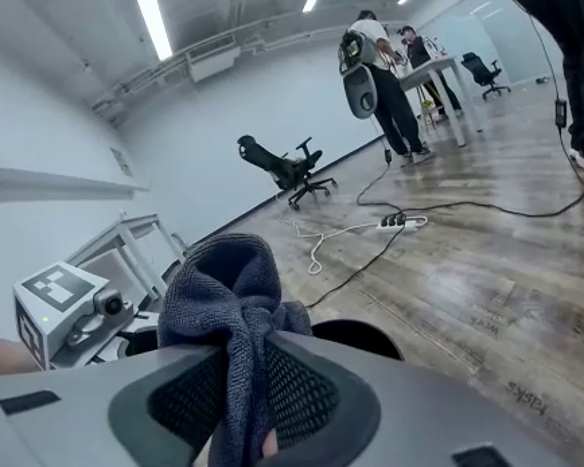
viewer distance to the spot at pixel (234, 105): 127.6 inches
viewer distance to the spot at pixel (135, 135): 110.0 inches
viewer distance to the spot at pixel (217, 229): 142.1 inches
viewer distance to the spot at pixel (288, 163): 89.0 inches
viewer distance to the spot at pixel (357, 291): 29.9 inches
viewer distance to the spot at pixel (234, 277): 4.1 inches
